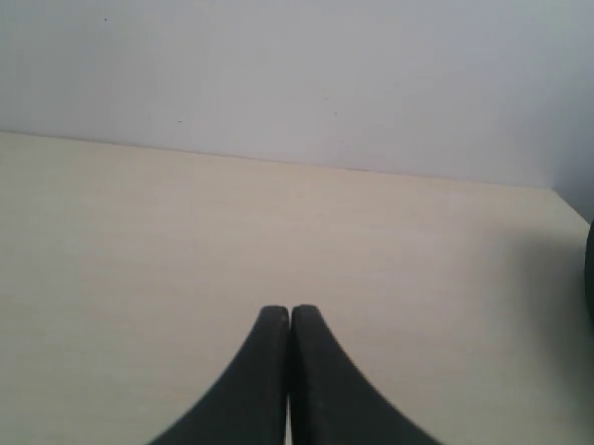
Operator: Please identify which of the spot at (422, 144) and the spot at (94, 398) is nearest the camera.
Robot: The spot at (94, 398)
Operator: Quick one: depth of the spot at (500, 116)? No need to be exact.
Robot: 67 centimeters
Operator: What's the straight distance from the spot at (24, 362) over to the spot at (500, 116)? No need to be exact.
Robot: 61 centimeters
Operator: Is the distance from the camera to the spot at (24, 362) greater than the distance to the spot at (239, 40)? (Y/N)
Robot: N
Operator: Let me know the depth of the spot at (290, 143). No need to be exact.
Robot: 69 centimeters
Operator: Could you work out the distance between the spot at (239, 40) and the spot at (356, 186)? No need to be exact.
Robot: 24 centimeters
